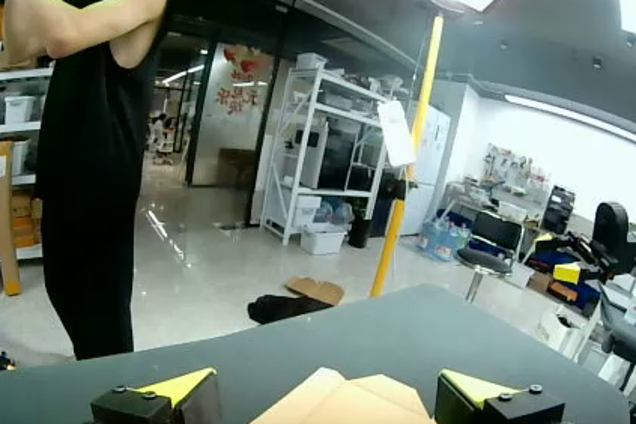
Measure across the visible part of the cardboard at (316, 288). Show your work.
Physical size: about 42.6 cm
Edge pixels: (289, 280), (342, 297)
Size in the image = sqrt((342 - 289)^2 + (297 - 280)^2) = 56 px
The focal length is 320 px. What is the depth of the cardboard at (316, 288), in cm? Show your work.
Distance from the camera = focal length * physical size / size in the image = 320 * 42.6 / 56 = 243.4 cm
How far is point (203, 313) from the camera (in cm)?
181.3
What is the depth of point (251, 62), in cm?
288.1
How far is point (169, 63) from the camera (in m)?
3.12
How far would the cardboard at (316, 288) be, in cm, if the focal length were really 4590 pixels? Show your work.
Distance from the camera = focal length * physical size / size in the image = 4590 * 42.6 / 56 = 3491.7 cm
